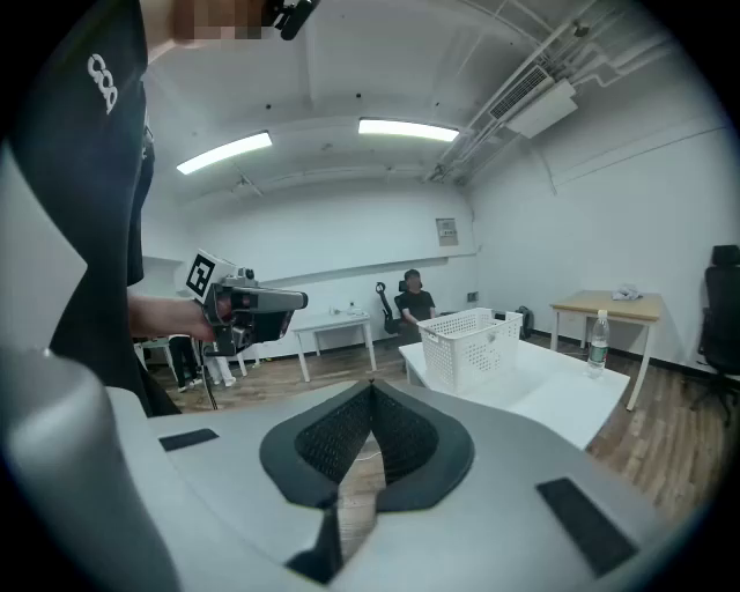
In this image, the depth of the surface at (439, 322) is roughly 0.750 m.
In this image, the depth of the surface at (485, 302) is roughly 3.262 m.
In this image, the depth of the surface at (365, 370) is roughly 2.316 m.
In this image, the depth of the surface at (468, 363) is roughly 0.504 m.
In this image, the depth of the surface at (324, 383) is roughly 2.118 m.
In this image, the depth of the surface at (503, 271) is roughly 2.712 m.
